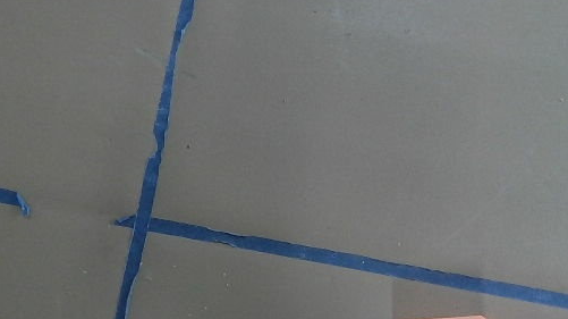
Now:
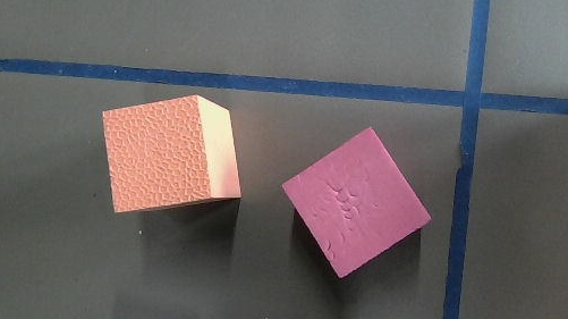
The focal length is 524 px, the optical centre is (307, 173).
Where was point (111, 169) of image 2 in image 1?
out of view
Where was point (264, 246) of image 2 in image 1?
out of view
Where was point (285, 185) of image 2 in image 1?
out of view
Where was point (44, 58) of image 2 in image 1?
[286, 239]
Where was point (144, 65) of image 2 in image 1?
[395, 259]
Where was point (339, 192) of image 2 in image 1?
out of view
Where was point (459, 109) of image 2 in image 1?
out of view
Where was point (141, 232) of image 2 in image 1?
out of view
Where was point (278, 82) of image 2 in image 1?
[533, 292]
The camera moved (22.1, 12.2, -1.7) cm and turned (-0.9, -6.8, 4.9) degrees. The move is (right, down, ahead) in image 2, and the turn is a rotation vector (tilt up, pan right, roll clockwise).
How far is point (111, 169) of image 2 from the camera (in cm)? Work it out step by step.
Match in image 1: out of view, so can't triangulate
Depth ≈ 30.4 cm
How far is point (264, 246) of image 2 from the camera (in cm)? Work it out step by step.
Match in image 1: out of view, so can't triangulate
Depth ≈ 35.3 cm
